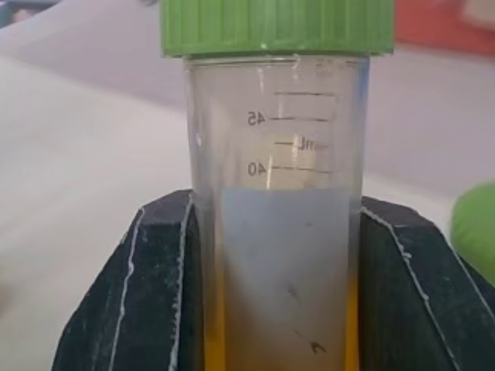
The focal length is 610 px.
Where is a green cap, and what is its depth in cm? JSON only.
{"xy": [262, 3], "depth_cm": 7.4}
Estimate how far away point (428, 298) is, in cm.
6.7
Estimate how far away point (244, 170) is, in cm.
8.0
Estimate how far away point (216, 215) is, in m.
0.083
